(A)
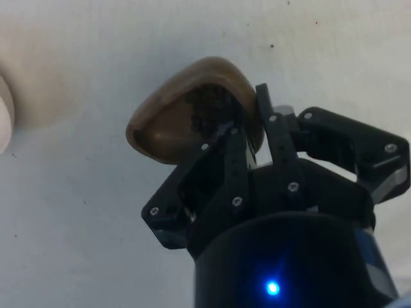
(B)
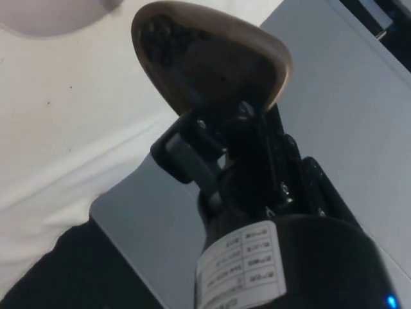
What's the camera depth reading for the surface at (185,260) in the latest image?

~1425 millimetres

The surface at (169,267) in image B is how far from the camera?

~1448 millimetres

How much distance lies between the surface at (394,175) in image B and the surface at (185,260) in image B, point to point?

~752 millimetres

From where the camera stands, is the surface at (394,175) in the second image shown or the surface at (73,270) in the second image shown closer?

the surface at (394,175) in the second image shown

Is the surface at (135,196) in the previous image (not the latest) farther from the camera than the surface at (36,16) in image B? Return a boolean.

true

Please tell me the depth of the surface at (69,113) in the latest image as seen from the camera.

~474 millimetres

